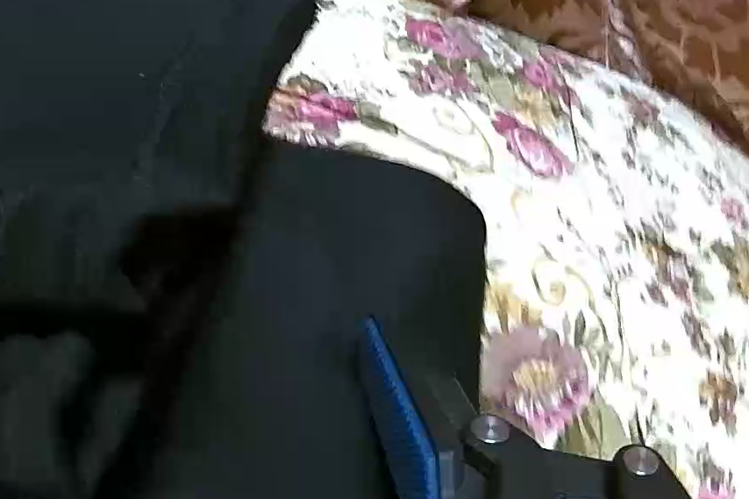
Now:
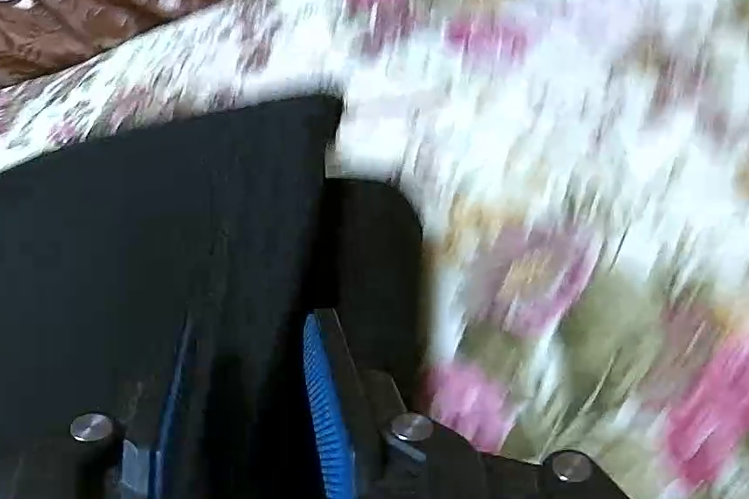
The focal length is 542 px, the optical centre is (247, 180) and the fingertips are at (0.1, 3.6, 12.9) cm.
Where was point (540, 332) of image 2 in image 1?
[545, 430]
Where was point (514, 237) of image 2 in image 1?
[531, 330]
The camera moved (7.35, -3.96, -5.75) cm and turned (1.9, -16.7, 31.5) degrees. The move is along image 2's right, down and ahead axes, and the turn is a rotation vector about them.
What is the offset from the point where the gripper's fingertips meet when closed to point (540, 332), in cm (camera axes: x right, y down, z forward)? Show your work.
Match in image 1: (545, 430)
Lens distortion: too large to triangulate
Estimated depth ≈ 17.4 cm
Right of the camera ≈ 10.9 cm
Down from the camera ≈ 5.7 cm
Offset = (right, down, depth) - fingertips = (10.9, 5.7, 17.4) - (0.1, 3.6, 12.9) = (10.8, 2.1, 4.5) cm
Would closing now pinch that exact spot? no
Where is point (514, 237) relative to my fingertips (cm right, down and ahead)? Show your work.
Match in image 1: (531, 330)
Lens distortion: too large to triangulate
Estimated depth ≈ 21.1 cm
Right of the camera ≈ 11.4 cm
Down from the camera ≈ 2.4 cm
Offset = (right, down, depth) - fingertips = (11.4, 2.4, 21.1) - (0.1, 3.6, 12.9) = (11.3, -1.2, 8.2) cm
Would closing now pinch that exact spot? no
